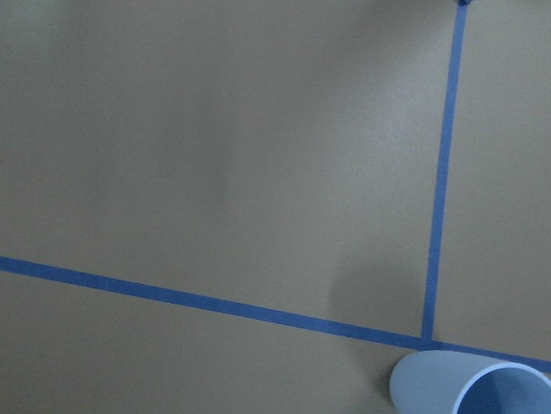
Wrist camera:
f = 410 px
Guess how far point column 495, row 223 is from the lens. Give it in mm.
363 mm.
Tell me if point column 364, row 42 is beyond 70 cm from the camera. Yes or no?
No.
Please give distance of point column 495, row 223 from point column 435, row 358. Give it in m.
0.140 m.
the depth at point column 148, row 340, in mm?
310 mm.
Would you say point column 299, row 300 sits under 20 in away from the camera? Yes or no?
Yes.
